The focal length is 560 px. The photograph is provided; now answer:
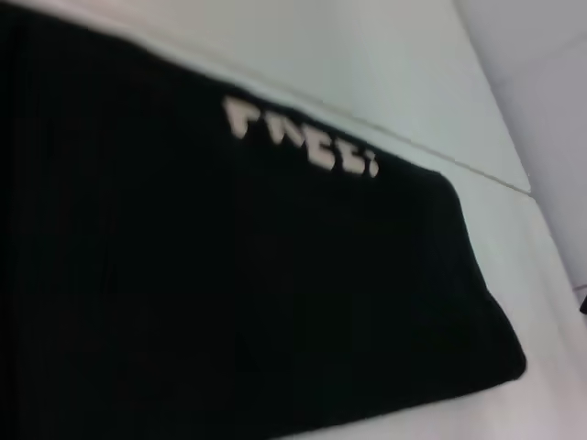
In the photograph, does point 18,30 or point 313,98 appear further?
point 313,98

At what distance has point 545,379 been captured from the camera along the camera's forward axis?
63.7cm

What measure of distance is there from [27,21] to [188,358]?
7.59 inches

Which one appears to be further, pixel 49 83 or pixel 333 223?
pixel 333 223

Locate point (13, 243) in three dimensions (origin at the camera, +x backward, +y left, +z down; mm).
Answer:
(-240, 117, 9)

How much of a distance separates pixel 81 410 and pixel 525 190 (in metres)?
0.81

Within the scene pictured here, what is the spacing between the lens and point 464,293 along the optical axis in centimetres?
54.2

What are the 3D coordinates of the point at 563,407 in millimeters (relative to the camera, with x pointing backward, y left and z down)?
(-645, -316, 211)

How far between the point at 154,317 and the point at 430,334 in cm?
26.7

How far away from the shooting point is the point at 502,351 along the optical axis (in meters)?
0.56

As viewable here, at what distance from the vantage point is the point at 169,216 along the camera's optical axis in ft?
1.01

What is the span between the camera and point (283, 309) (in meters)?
0.34

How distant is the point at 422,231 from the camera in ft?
1.73

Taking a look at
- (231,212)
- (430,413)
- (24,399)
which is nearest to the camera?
(24,399)

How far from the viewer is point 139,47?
1.153 feet

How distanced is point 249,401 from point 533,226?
0.68 meters

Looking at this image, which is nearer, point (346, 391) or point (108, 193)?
point (108, 193)

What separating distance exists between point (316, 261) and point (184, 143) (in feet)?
0.40

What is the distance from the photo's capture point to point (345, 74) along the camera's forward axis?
0.57 metres

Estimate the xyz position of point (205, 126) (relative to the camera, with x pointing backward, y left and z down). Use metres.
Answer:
(-0.358, 0.052, -0.062)

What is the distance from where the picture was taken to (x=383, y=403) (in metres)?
0.38

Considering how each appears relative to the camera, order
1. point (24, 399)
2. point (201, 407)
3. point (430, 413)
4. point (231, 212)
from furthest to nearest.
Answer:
point (430, 413) → point (231, 212) → point (201, 407) → point (24, 399)

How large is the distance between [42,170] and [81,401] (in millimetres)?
107
